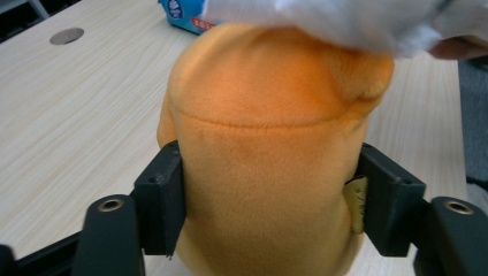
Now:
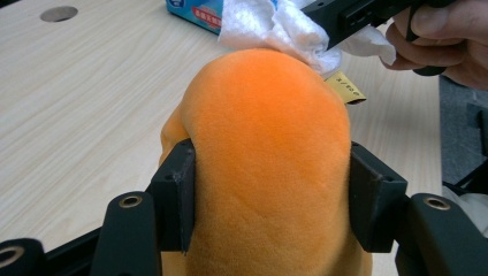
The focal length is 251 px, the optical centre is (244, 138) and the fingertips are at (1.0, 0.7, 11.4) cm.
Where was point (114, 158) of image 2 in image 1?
[117, 176]
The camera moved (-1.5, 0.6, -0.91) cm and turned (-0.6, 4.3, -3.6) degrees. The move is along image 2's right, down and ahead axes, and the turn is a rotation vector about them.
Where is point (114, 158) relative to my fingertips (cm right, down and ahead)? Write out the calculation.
Same point in image 1: (117, 176)
Lens distortion: small
Corrected for the turn = (117, 176) rotated by (0.6, -4.3, 3.6) degrees = (90, 166)
Parallax in x = 90 − 114 = -24 px
Pixels from centre = 90 − 244 = -154 px
Depth = (focal length × move right − pixels from centre × move ahead) ÷ parallax = (251 × (-1.5) − (-154) × (-0.91)) ÷ (-24) = (-376.5 − 140.14) ÷ (-24) = -516.64 ÷ (-24) = 21.5 cm
Right of the camera = (x − centre x) × depth ÷ focal length = (114 − 244) × 21.5 ÷ 251 = -11.1 cm
Down from the camera = (y − centre y) × depth ÷ focal length = (158 − 138) × 21.5 ÷ 251 = 1.7 cm
Offset = (right, down, depth) − fingertips = (-11.1, 1.7, 21.5) − (1.0, 0.7, 11.4) = (-12.1, 1.0, 10.1) cm
Between the fingers? no
